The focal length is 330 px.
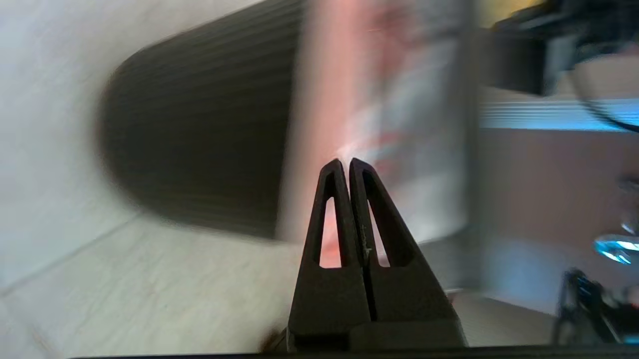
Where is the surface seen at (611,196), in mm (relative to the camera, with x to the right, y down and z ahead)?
(815, 39, 902)

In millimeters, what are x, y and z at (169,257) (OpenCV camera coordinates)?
(-174, 87, 374)

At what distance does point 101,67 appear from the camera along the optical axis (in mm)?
301

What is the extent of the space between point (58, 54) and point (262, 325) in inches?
17.21

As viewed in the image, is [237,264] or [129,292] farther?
[237,264]

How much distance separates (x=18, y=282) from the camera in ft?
0.885

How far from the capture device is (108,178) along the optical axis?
315 mm

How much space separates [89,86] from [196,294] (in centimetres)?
26.3

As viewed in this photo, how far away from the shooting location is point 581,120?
68.4cm

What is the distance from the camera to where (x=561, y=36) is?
28.7cm

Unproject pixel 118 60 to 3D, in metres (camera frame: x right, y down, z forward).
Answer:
(-0.194, -0.118, 0.311)

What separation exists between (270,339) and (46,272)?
13.94 inches

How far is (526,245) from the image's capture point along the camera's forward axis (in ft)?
3.517

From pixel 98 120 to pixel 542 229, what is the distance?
3.905 ft

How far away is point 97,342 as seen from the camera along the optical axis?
32.1cm

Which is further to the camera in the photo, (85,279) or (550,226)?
(550,226)

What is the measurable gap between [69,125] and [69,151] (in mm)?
23

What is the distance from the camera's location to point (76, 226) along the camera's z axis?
298 mm

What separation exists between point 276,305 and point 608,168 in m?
0.965

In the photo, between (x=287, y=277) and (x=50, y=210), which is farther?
(x=287, y=277)

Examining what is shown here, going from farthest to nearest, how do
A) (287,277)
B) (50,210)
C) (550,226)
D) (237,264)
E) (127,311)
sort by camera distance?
(550,226) → (287,277) → (237,264) → (127,311) → (50,210)

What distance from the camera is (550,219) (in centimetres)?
100.8

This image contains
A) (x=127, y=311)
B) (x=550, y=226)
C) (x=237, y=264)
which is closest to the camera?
(x=127, y=311)
